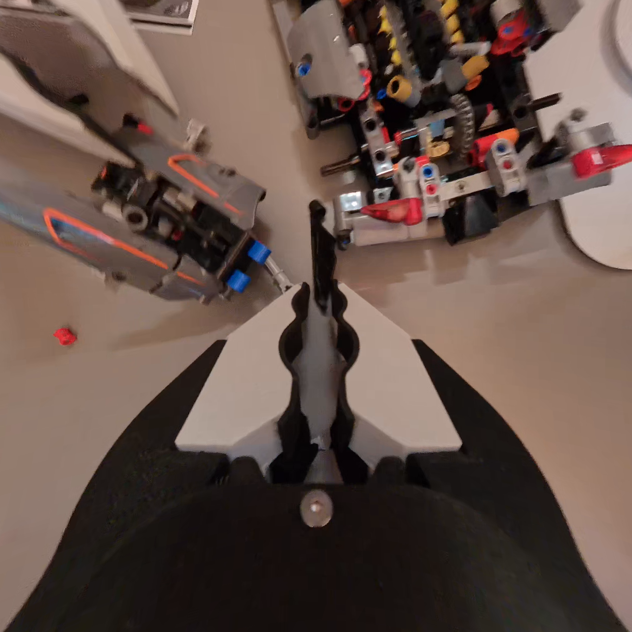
Taking depth into account, pixel [342, 125] and pixel [513, 524] are 18.4 centimeters apart.
From the look of it, pixel [513, 524] is 5.1 centimeters from the camera.
In the depth comparison of pixel [507, 178] and pixel [342, 125], the closer one is pixel [507, 178].
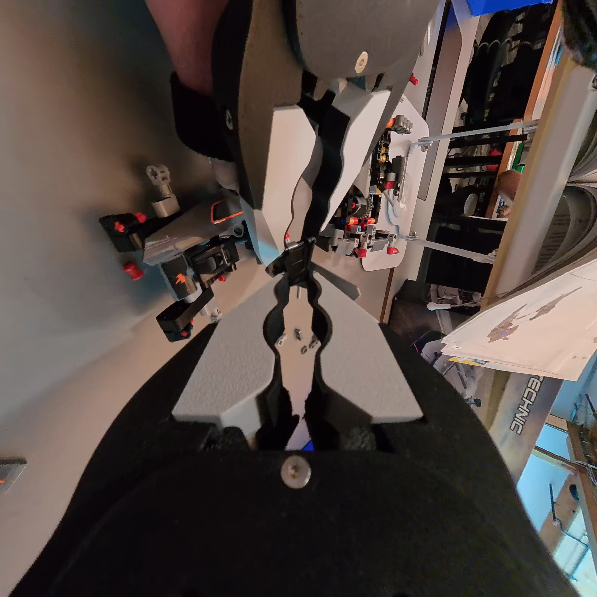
Taking depth into account, pixel [422, 13] and pixel [417, 151] are 35.1 centimeters apart.
From the look of it, pixel [25, 388] is 12.6 centimeters from the camera.
In the depth comparison of pixel [28, 495] and pixel [572, 494], the closer one is pixel [28, 495].
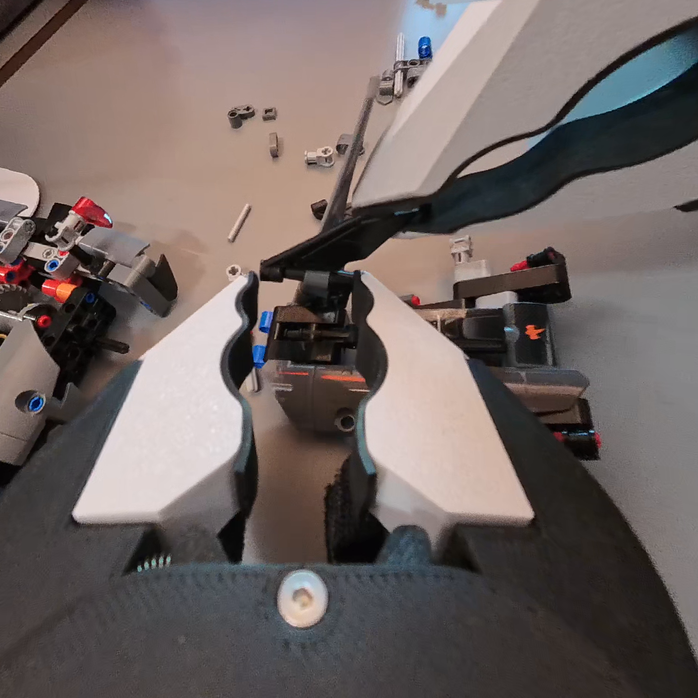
Taking depth into account, pixel [482, 365] and pixel [104, 449] are 7.9 centimeters apart.
From the look of it, pixel [474, 297] is 16.1 centimeters from the camera.
In the depth comparison of pixel [466, 190] and pixel [104, 449], the closer one is pixel [104, 449].
